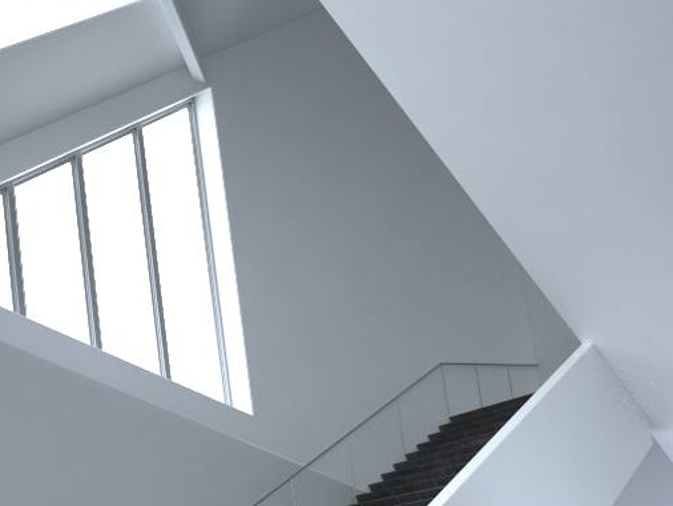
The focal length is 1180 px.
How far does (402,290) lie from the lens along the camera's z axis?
2339 centimetres

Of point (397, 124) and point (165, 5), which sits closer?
point (165, 5)

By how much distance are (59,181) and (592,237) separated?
8.89m

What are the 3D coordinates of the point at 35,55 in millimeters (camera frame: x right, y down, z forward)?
(-4158, -2711, 16732)

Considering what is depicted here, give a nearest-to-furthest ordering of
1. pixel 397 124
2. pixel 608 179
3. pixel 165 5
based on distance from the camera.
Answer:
pixel 608 179 → pixel 165 5 → pixel 397 124

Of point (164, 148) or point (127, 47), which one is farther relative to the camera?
point (164, 148)

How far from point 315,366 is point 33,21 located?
7819mm

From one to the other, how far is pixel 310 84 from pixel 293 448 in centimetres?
720

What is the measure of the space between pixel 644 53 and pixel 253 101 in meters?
11.6

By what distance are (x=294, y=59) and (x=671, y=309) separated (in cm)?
1057

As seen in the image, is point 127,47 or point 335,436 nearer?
point 127,47

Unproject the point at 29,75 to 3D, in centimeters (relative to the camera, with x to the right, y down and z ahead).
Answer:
(-430, -248, 1699)

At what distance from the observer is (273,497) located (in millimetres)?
19549

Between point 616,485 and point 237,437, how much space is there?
6350 mm

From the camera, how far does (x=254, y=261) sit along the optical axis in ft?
68.0

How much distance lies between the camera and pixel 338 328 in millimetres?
21799

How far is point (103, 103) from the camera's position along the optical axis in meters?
19.3

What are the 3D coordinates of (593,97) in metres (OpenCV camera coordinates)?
(2.62, -1.57, 12.07)

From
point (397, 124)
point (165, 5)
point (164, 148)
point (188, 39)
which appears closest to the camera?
point (165, 5)

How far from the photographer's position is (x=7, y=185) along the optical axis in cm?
1819

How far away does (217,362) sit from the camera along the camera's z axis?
2029 centimetres

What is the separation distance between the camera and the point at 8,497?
16190mm

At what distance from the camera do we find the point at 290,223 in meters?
21.6
